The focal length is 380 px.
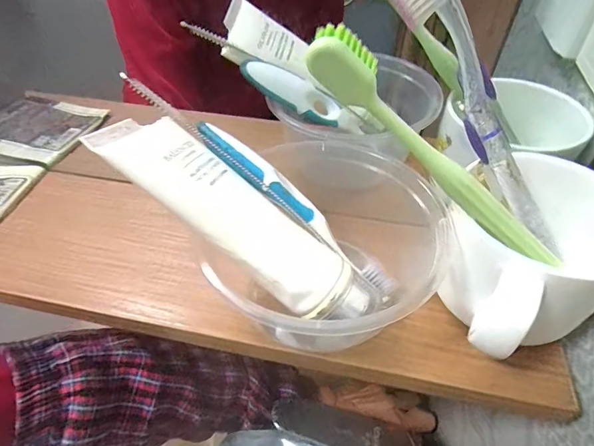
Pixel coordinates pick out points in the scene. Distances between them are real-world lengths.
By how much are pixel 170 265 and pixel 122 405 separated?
0.398 ft

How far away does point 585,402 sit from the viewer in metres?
0.19

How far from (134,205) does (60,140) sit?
4.24 inches

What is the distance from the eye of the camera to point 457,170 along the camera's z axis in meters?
0.15

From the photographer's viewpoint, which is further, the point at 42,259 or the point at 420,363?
the point at 42,259

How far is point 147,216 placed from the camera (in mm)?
259

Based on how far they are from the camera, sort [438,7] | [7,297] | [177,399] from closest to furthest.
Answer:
[438,7], [7,297], [177,399]

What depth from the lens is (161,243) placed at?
0.798ft

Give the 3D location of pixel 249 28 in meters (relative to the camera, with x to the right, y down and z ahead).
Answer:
(-0.031, -0.125, 0.244)

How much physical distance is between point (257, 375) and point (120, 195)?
0.20 m

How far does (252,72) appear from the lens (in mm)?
235

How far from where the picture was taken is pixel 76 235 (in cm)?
24.9

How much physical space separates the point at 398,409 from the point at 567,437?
233 mm

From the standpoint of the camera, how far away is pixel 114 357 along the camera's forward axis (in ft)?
0.89

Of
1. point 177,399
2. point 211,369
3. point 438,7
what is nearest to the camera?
point 438,7

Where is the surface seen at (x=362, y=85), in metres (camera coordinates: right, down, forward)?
(0.022, -0.045, 0.125)

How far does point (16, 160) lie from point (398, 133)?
30.1 centimetres

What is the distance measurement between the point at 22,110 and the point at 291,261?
0.32 m

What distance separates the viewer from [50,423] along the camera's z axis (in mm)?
236

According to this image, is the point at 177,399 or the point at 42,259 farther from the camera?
the point at 177,399

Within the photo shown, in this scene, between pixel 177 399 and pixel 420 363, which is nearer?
pixel 420 363

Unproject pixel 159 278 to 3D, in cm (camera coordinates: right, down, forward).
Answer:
(-8.1, 3.3, 22.5)

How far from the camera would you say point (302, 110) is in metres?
0.25
